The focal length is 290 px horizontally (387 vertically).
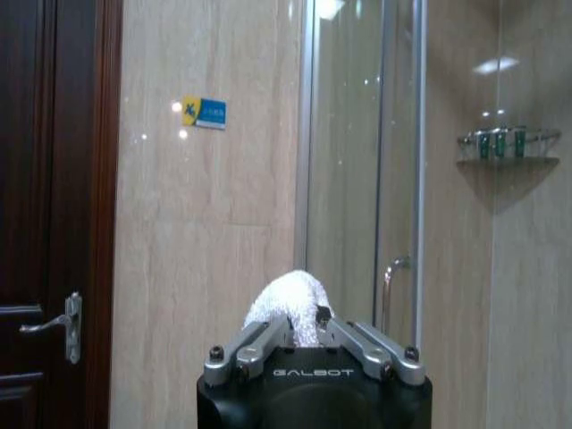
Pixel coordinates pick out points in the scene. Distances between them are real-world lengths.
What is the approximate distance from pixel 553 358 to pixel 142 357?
1.282 meters

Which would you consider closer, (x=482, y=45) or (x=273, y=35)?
(x=273, y=35)

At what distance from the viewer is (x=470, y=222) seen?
3.749 ft

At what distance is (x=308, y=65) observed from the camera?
913mm

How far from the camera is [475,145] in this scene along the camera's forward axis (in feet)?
3.665

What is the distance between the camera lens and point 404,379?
126 millimetres

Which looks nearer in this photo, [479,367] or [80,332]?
[80,332]

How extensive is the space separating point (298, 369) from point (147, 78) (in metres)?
0.848

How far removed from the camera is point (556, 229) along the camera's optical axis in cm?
97.0

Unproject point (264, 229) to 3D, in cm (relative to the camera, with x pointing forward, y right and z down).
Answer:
(88.9, -6.9, 2.8)

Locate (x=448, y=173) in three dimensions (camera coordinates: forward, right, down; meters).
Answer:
(1.117, 0.623, -0.124)

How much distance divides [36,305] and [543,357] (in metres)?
1.576

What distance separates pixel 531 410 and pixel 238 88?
4.180 feet

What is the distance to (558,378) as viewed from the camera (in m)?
0.937

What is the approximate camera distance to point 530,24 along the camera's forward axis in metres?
1.080

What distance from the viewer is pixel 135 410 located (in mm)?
782

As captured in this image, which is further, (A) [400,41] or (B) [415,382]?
(A) [400,41]

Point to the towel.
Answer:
(291,305)
